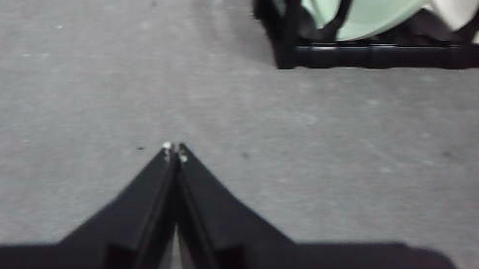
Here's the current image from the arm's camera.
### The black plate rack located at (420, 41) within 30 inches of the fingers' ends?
yes

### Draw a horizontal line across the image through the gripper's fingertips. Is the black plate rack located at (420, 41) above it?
yes

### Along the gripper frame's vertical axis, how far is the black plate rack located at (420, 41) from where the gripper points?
2.1 inches down

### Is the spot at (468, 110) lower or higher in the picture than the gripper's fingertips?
higher

